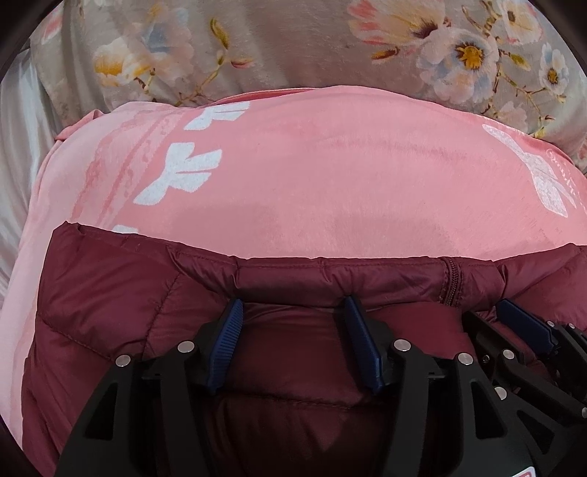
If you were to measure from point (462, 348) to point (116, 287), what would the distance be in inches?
7.23

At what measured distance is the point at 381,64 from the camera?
29.2cm

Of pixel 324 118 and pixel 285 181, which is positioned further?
pixel 324 118

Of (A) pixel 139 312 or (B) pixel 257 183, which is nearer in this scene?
(A) pixel 139 312

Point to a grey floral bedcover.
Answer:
[294,48]

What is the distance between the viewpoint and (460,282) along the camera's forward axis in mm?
108

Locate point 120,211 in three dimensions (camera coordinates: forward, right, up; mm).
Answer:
(206, -206, 42)

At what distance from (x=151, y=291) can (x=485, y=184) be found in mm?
337

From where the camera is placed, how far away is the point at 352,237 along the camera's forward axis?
169 millimetres

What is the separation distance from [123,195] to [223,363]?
262 mm

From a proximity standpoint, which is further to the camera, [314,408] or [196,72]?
[196,72]

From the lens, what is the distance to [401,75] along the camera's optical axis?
30.8 centimetres

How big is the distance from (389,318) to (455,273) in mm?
51

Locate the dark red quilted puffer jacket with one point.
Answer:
(110, 312)

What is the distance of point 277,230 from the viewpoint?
17.9cm

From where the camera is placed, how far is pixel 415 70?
0.949ft

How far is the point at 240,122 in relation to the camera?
0.288 metres

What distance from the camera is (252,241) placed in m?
0.174

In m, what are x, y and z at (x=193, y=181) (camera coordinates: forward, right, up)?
(0.228, -0.114, 0.074)
